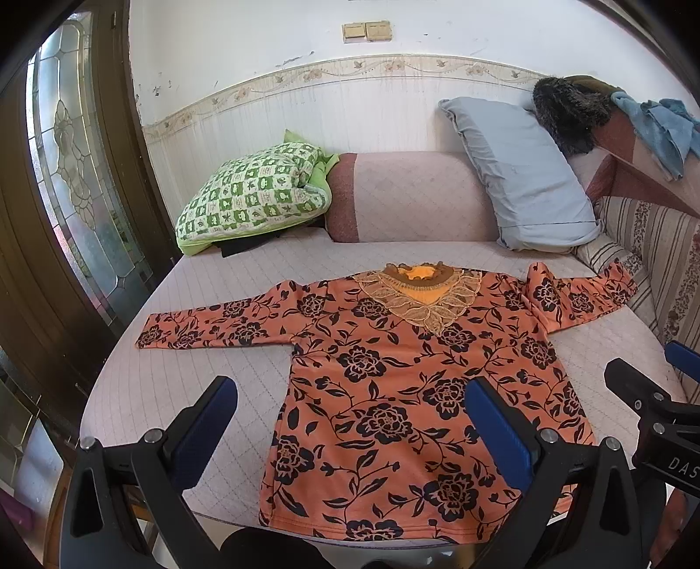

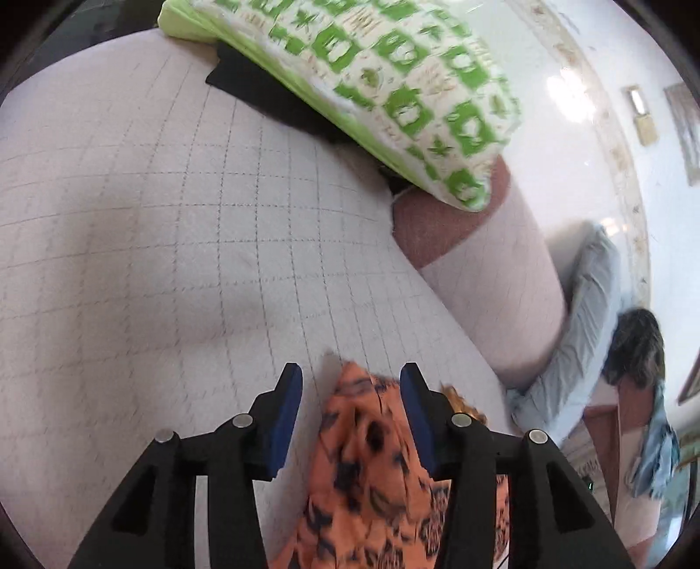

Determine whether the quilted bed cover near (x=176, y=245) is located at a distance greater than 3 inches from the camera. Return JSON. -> {"answer": true}
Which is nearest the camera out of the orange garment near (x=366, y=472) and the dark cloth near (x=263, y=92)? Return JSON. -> {"answer": "orange garment"}
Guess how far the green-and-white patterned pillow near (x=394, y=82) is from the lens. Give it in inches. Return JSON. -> {"answer_in": 7.7}
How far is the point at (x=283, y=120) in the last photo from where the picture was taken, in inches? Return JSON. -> {"answer_in": 10.2}
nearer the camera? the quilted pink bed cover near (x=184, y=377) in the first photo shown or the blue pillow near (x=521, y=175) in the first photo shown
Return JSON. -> {"answer": "quilted pink bed cover"}
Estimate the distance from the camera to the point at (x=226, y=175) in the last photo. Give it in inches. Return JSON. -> {"answer_in": 7.7}
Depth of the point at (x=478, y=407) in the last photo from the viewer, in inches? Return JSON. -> {"answer_in": 16.1}
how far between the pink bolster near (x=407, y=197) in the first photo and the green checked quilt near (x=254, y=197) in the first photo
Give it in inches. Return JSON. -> {"answer_in": 16.5}
